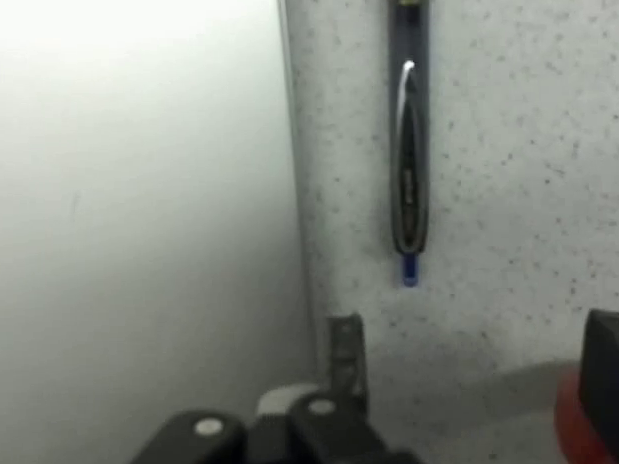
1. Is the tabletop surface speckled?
Yes, it is speckled.
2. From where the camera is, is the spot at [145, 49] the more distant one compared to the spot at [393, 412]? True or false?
False
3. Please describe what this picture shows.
The picture shows a pen lying on a pale speckled surface beside a large smooth silvery-grey panel, with dark gripper parts at the bottom edge and a partly visible red object at the lower right.
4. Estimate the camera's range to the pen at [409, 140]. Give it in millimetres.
About 193 mm
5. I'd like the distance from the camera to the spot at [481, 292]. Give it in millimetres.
About 207 mm
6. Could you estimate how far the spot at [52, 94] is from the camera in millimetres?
About 184 mm
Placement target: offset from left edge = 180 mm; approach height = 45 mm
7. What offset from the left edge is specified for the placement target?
180 mm
